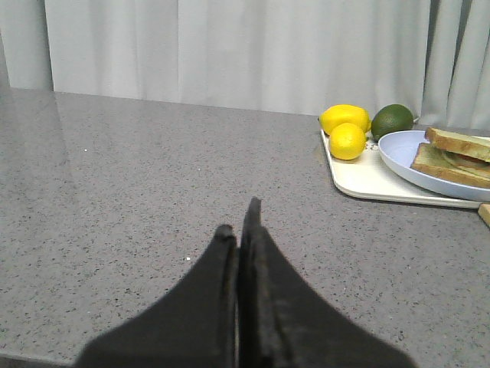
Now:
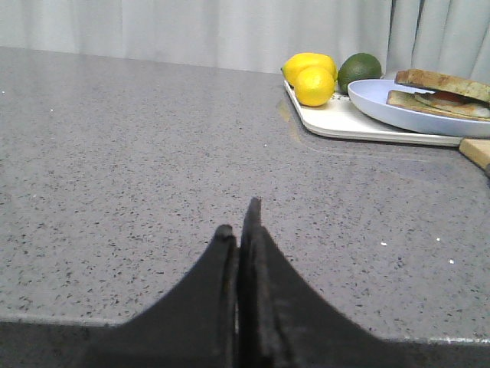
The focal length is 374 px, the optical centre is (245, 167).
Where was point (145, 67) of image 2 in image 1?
[197, 113]
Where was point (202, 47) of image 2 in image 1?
[247, 93]
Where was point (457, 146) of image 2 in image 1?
[476, 209]
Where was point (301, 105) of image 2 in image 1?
[333, 158]
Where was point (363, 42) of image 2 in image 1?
[399, 87]
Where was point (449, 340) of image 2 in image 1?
out of view
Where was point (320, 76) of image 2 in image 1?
[351, 134]
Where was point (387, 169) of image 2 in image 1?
[404, 236]
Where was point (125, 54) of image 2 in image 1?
[180, 99]
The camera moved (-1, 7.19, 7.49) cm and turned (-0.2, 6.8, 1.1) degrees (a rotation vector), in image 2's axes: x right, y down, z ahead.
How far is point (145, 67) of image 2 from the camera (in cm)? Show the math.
In image 1: (197, 113)
Lens distortion: small
Corrected for the turn = (197, 113) rotated by (0.2, -6.8, -1.1) degrees = (150, 112)
Shift in y = 112 - 67 = 45 px
Pixels from centre = 112 - 167 = -55 px
Depth = (focal length · move down - pixels from centre · move ahead) / shift = (374 · 7.19 - (-55) · 7.49) / 45 = (2689.06 - (-411.95)) / 45 = 3101.01 / 45 = 68.9 cm
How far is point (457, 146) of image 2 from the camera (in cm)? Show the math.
In image 1: (476, 209)
Lens distortion: small
Corrected for the turn = (476, 209) rotated by (0.2, -6.8, -1.1) degrees = (419, 201)
Shift in y = 201 - 146 = 55 px
Pixels from centre = 201 - 167 = 34 px
Depth = (focal length · move down - pixels from centre · move ahead) / shift = (374 · 7.19 - 34 · 7.49) / 55 = (2689.06 - 254.66) / 55 = 2434.4 / 55 = 44.3 cm
